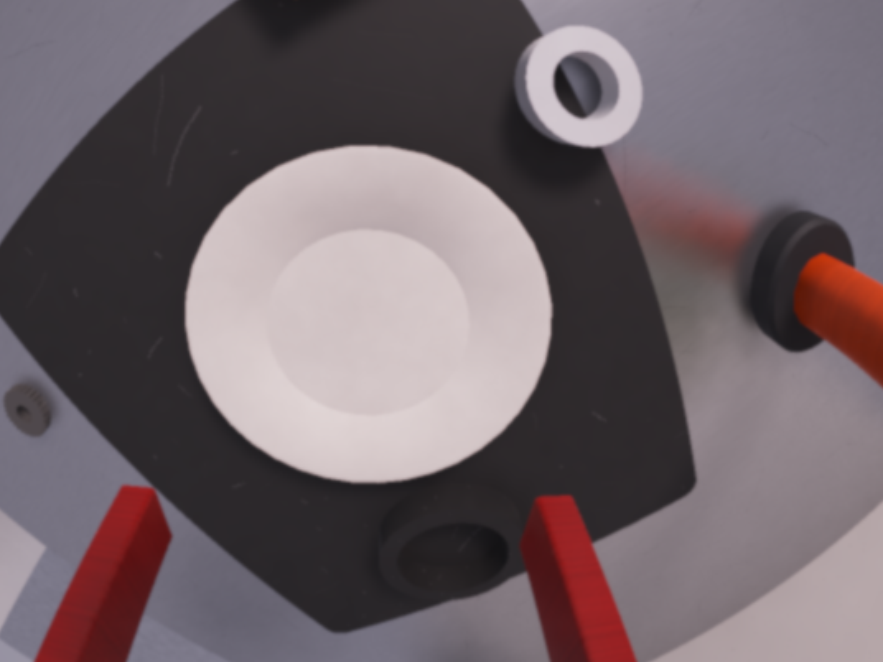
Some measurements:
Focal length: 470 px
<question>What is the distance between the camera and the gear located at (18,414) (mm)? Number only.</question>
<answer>264</answer>
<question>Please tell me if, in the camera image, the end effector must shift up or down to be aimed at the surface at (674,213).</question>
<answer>up</answer>
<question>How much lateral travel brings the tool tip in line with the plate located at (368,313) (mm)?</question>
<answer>5 to the right</answer>
